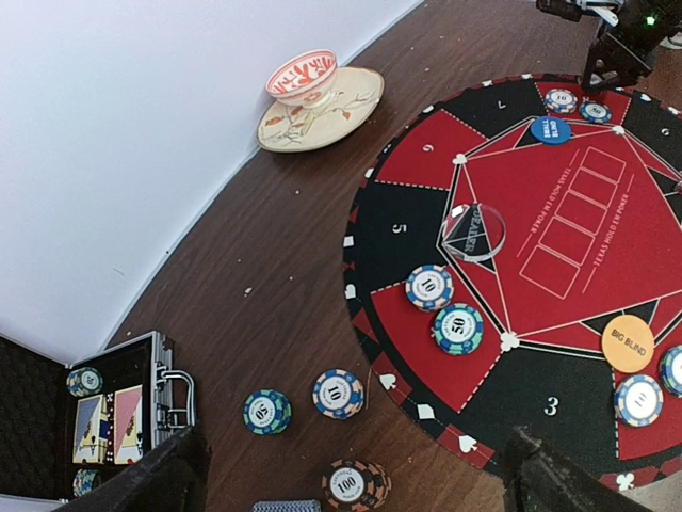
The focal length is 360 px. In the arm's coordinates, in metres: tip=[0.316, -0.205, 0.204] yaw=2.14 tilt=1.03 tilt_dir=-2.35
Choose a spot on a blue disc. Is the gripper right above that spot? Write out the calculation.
Blue disc: at (550, 130)
Where the gripper would land: (440, 460)
Error right in the image: about 0.173 m
Error up in the image: about 0.312 m
Image right, in the arm's axes = (cos(yaw), sin(yaw)) = (cos(2.14), sin(2.14)) = (-0.539, 0.842)
Image up, in the arm's axes = (-sin(yaw), cos(yaw)) = (-0.842, -0.539)
Move = error right * image right + error up * image up = 0.173 * (-0.539, 0.842) + 0.312 * (-0.842, -0.539) = (-0.356, -0.023) m
Target = tip + move = (0.316, -0.205) + (-0.356, -0.023) = (-0.040, -0.228) m
Distance to move = sqrt((-0.356)^2 + (-0.023)^2) = 0.357 m
Lined up (within 0.02 m)? 0.357 >= 0.02, so no
